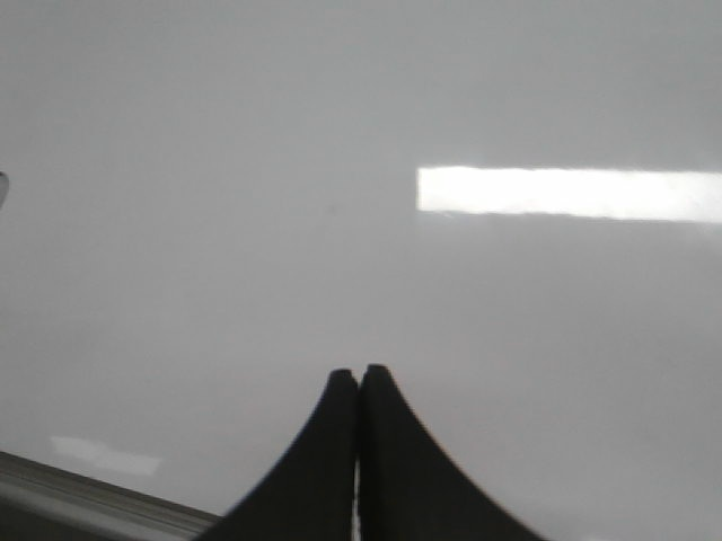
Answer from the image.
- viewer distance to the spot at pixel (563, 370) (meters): 0.224
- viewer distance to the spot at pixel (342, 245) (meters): 0.264
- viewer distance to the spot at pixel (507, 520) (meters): 0.066
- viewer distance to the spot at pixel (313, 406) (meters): 0.238
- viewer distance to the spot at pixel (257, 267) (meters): 0.269
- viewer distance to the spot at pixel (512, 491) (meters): 0.210
